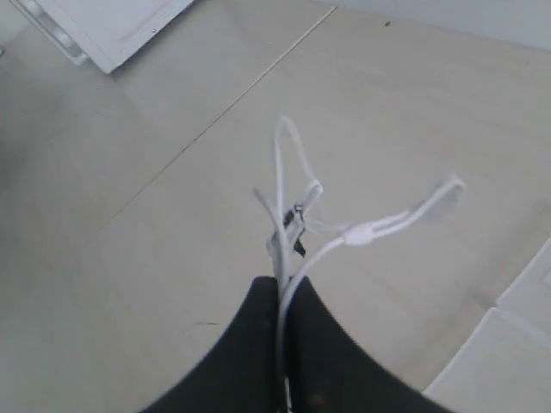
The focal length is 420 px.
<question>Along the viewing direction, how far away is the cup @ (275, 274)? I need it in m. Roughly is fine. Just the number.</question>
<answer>Not in frame</answer>
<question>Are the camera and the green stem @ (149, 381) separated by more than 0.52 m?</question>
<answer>No green stem in view</answer>
<question>Locate a white flat panel and estimate the distance from the camera (m).</question>
<answer>(113, 26), 0.88 m</answer>
